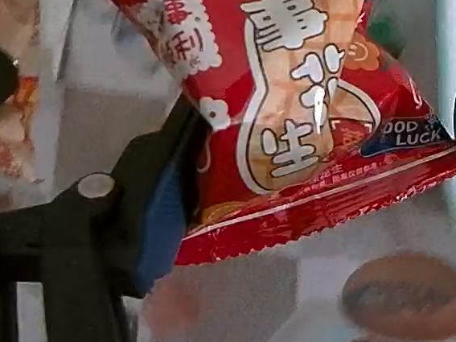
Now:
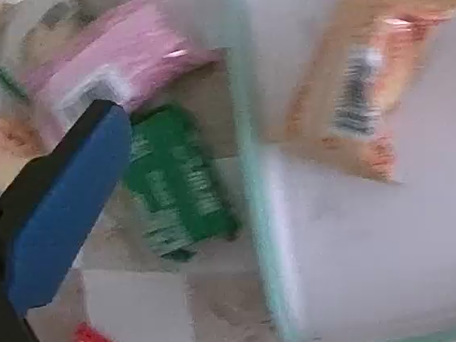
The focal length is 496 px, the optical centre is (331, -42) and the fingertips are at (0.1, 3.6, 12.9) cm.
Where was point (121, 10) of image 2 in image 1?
out of view
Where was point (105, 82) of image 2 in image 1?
out of view
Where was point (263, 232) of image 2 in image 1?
[448, 46]
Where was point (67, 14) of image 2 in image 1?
out of view
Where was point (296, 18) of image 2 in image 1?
out of view
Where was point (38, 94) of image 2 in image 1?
out of view
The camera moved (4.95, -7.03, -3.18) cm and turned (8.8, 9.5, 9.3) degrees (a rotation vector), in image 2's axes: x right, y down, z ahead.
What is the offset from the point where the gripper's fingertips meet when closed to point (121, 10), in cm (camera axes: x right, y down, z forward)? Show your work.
Match in image 1: out of view, so can't triangulate
Estimated depth: about 24.5 cm
Right of the camera: about -11.1 cm
Down from the camera: about 2.8 cm
Offset = (right, down, depth) - fingertips = (-11.1, 2.8, 24.5) - (0.1, 3.6, 12.9) = (-11.2, -0.8, 11.6) cm
Is that point where the fingertips would close? no
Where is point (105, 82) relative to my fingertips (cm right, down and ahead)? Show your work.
Match in image 1: out of view, so can't triangulate
Estimated depth: about 22.6 cm
Right of the camera: about -11.4 cm
Down from the camera: about 6.2 cm
Offset = (right, down, depth) - fingertips = (-11.4, 6.2, 22.6) - (0.1, 3.6, 12.9) = (-11.5, 2.6, 9.7) cm
Is that point where the fingertips would close? no
